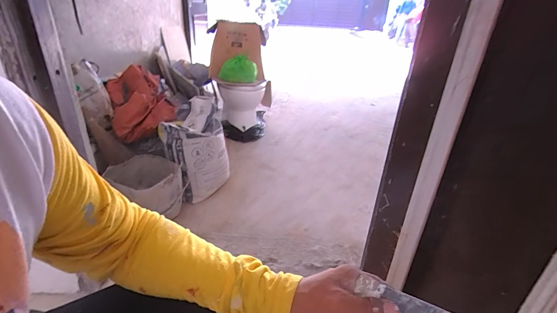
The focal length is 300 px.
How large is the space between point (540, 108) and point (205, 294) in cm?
42.9

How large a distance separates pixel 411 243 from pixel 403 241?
1.4 cm

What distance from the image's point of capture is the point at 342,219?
1559 mm

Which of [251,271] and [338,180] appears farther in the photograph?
[338,180]

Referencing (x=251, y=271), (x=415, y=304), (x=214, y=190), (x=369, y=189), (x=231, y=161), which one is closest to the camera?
(x=415, y=304)

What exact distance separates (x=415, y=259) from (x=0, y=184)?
506 mm

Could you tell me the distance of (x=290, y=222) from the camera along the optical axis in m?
1.515

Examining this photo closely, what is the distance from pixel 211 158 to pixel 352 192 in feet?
2.833

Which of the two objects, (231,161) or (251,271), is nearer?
(251,271)

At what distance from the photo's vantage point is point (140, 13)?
7.787 feet

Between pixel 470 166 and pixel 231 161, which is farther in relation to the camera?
pixel 231 161

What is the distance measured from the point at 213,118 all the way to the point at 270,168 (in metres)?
0.579

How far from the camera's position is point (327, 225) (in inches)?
59.18

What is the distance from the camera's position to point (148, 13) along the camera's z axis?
2.453m

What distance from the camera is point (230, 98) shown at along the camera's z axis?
7.792 ft

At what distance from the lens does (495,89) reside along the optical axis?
350 millimetres

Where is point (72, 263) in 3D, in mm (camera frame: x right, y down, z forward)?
(-230, 119, 331)

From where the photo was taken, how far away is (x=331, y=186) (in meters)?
1.870

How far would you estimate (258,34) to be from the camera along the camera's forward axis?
7.694 ft

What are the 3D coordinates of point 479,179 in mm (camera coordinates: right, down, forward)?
(264, 30, 390)

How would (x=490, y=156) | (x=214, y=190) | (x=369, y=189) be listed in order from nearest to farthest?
(x=490, y=156)
(x=214, y=190)
(x=369, y=189)

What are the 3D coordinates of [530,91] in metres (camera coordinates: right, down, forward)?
(0.281, -0.072, 0.332)

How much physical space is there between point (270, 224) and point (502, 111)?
50.08 inches
